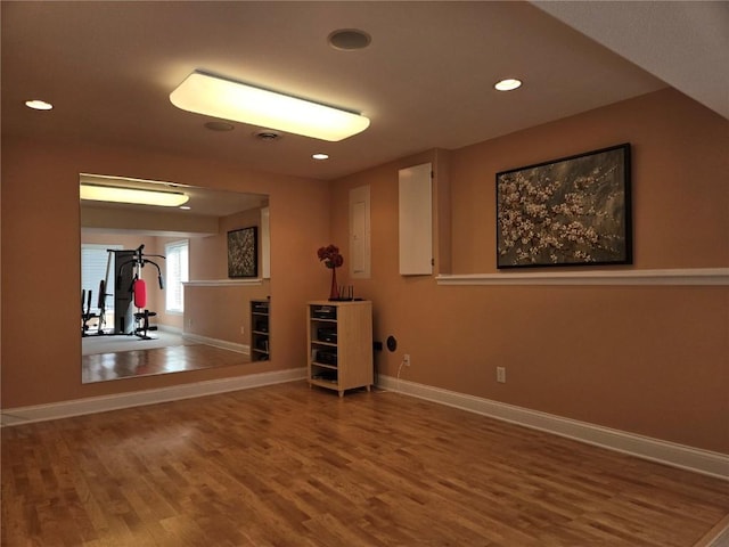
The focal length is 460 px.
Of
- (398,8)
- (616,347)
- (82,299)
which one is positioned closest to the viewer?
(398,8)

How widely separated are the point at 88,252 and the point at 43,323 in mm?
672

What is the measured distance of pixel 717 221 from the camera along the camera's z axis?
2.67 metres

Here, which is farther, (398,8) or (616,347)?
(616,347)

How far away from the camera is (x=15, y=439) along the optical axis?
3.33 metres

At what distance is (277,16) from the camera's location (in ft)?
6.83

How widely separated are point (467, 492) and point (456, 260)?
7.25ft

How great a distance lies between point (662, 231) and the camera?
2.88 m

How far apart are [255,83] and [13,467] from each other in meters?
2.75

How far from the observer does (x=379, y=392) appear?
15.3 ft

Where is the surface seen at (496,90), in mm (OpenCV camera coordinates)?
(830, -1153, 2928)

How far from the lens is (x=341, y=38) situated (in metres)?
2.28

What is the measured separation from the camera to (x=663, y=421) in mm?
2834

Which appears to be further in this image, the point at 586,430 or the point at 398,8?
the point at 586,430

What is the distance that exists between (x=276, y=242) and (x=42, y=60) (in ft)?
9.44

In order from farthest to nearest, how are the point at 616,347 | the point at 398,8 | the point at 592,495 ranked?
the point at 616,347 > the point at 592,495 > the point at 398,8

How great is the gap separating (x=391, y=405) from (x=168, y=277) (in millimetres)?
2451

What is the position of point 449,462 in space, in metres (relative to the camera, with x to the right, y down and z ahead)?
(0.52, 1.15, 2.84)

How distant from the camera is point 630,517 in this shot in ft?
7.09

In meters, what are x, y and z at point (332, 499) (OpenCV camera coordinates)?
(-0.17, 1.15, 2.36)

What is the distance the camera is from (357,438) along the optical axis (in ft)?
10.8

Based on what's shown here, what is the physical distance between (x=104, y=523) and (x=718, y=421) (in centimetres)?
326

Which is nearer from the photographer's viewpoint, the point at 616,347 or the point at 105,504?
the point at 105,504
